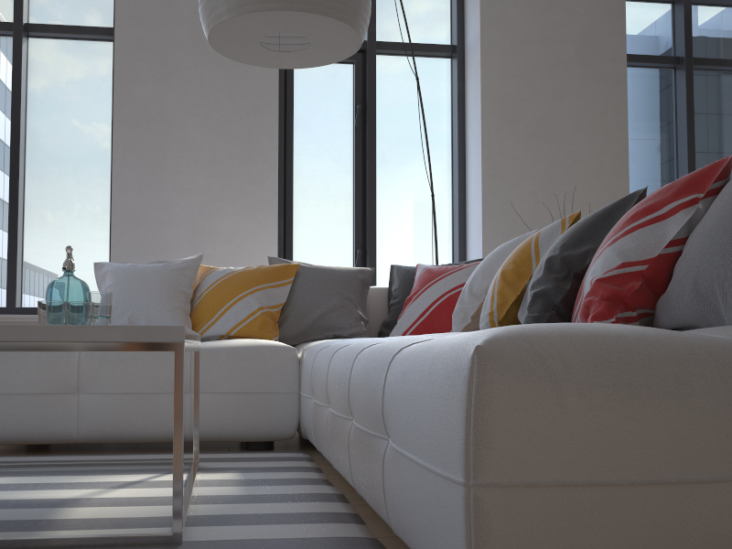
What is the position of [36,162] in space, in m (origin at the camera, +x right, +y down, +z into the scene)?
(-2.15, -0.73, 5.22)

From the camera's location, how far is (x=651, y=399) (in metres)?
1.03

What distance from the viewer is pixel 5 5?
5.28 meters

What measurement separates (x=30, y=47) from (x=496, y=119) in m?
3.08

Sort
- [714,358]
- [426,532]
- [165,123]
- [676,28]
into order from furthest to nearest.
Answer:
[676,28] > [165,123] > [426,532] > [714,358]

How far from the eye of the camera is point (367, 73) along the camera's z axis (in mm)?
5536

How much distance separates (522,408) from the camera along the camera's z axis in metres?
1.00

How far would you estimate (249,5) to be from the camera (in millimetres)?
2580

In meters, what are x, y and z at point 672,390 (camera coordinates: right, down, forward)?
(0.39, 0.15, 1.04)

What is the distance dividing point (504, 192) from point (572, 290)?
3.08 metres

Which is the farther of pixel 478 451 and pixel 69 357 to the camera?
pixel 69 357

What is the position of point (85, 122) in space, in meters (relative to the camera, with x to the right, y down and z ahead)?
(-1.85, -1.00, 5.30)

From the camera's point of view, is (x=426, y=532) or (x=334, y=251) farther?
(x=334, y=251)

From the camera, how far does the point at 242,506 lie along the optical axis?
1.96 metres

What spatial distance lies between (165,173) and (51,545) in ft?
11.8

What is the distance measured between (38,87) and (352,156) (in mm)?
2117

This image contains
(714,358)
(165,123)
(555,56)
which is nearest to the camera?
(714,358)

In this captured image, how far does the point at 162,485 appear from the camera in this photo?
225 centimetres

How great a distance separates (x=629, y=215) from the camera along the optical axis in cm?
202

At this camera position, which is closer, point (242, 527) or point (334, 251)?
point (242, 527)

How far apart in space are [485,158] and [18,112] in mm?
2991

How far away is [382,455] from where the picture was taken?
4.89 ft

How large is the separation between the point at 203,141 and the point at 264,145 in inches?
14.8
